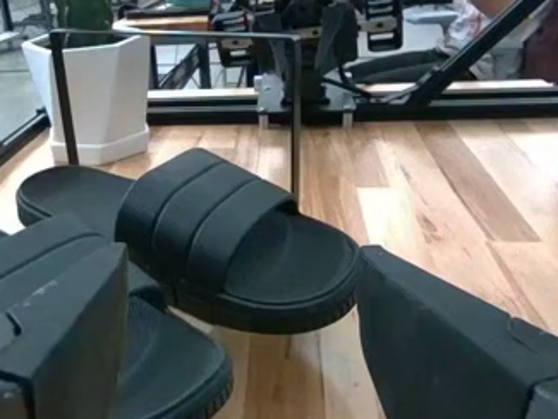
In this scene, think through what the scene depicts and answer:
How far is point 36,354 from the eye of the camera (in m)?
0.06

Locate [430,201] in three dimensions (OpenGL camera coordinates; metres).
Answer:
(0.139, 0.008, -0.549)

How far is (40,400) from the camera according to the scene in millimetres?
61

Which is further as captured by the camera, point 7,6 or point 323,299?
point 7,6

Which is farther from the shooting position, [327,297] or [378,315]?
[327,297]

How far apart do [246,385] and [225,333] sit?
0.04 m

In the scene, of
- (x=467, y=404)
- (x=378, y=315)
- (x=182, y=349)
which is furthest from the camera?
(x=182, y=349)

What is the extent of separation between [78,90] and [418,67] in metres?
0.44

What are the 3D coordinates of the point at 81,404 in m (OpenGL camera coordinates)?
(-0.028, -0.027, -0.076)

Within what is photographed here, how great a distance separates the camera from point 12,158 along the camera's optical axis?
648 mm

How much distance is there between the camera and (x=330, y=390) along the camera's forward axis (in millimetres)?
337

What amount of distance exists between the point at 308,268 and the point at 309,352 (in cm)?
8.1

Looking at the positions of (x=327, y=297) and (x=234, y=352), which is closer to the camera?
(x=327, y=297)

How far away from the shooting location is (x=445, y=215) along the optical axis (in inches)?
20.62

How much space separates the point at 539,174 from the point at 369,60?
0.26 meters

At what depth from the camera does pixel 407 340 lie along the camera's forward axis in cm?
8.8

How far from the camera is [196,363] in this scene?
229mm

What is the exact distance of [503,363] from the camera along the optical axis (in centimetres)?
6.8

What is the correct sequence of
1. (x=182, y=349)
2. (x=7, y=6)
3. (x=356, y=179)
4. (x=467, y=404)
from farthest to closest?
(x=7, y=6) → (x=356, y=179) → (x=182, y=349) → (x=467, y=404)

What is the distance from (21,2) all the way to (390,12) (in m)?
6.06

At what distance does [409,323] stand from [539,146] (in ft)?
2.11

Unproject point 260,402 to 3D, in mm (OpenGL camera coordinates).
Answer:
(-12, -110, -326)

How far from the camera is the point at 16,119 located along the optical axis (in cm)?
361.0
